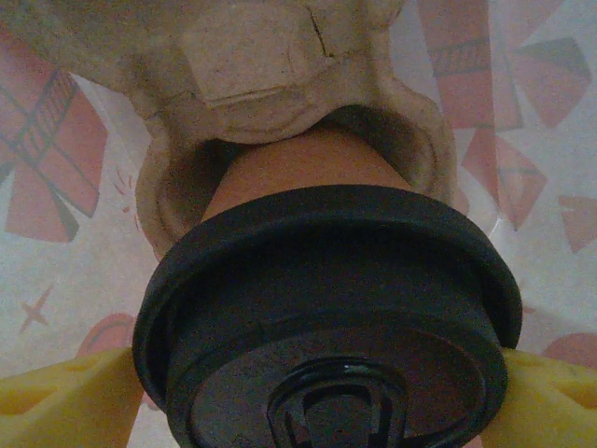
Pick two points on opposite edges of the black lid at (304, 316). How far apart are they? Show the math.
Physical size ≈ 8.4 cm
Edges: (139, 316), (520, 316)
Apparent size = 520 - 139 = 381 px
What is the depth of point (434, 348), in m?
0.068
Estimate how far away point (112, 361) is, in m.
0.081
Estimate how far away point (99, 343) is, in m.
0.231
